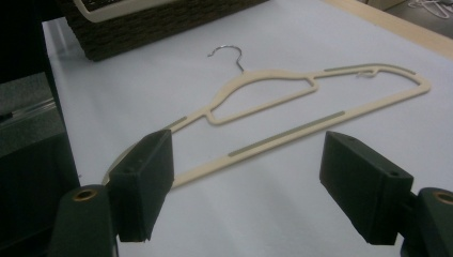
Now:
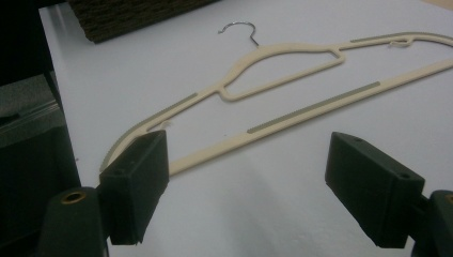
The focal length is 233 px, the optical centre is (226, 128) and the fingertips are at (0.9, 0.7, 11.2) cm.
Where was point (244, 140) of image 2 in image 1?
[227, 162]
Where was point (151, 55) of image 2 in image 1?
[146, 76]
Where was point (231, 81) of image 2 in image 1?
[217, 106]
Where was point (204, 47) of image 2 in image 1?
[194, 70]
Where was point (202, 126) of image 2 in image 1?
[190, 148]
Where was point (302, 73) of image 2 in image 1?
[280, 100]
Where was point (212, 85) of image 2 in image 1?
[200, 108]
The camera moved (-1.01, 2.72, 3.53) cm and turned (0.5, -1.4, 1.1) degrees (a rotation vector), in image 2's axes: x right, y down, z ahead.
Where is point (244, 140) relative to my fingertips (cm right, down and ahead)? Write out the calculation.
Same point in image 1: (227, 162)
Lens distortion: small
With the camera's turn undone = (227, 162) rotated by (-0.5, 1.4, -1.1) degrees = (233, 164)
Shift in y = 164 - 140 = 24 px
Pixels from centre = 164 - 128 = 36 px
Depth = (focal length * move down - pixels from centre * move ahead) / shift = (233 * 2.72 - 36 * 3.53) / 24 = (633.76 - 127.08) / 24 = 506.68 / 24 = 21.1 cm
Right of the camera = (x - centre x) * depth / focal length = (244 - 226) * 21.1 / 233 = 1.6 cm
Down from the camera = (y - centre y) * depth / focal length = (140 - 128) * 21.1 / 233 = 1.1 cm
From the fingertips = (right, down, depth) - fingertips = (1.6, 1.1, 21.1) - (0.9, 0.7, 11.2) = (0.7, 0.4, 9.9) cm
Would closing now pinch that exact spot? no
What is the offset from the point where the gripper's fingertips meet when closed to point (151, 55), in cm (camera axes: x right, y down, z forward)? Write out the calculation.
Same point in image 1: (146, 76)
Lens distortion: small
With the camera's turn undone = (146, 76) rotated by (-0.5, 1.4, -1.1) degrees = (152, 80)
Shift in y = 80 - 55 = 25 px
Pixels from centre = 80 - 128 = -48 px
Depth = (focal length * move down - pixels from centre * move ahead) / shift = (233 * 2.72 - (-48) * 3.53) / 25 = (633.76 - (-169.44)) / 25 = 803.2 / 25 = 32.1 cm
Right of the camera = (x - centre x) * depth / focal length = (151 - 226) * 32.1 / 233 = -10.3 cm
Down from the camera = (y - centre y) * depth / focal length = (55 - 128) * 32.1 / 233 = -10.1 cm
From the fingertips = (right, down, depth) - fingertips = (-10.3, -10.1, 32.1) - (0.9, 0.7, 11.2) = (-11.2, -10.8, 20.9) cm
Would closing now pinch that exact spot? no
